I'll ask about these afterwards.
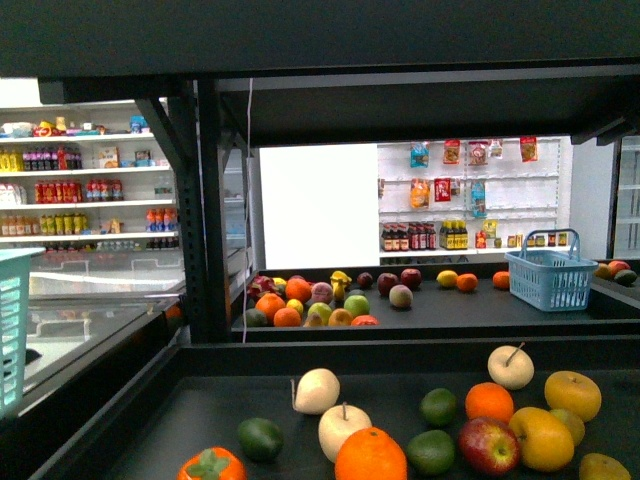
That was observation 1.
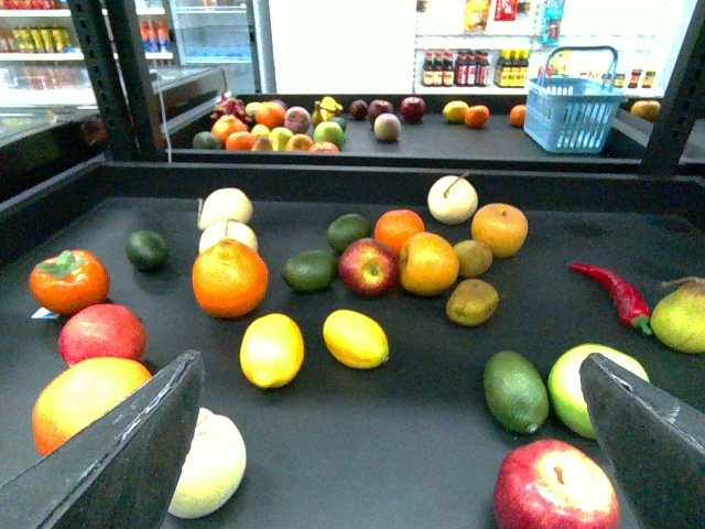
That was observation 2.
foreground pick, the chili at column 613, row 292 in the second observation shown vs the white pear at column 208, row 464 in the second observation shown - The white pear.
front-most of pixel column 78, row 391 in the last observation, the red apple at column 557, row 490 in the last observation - The red apple at column 557, row 490 in the last observation.
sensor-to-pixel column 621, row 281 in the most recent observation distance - 63 cm.
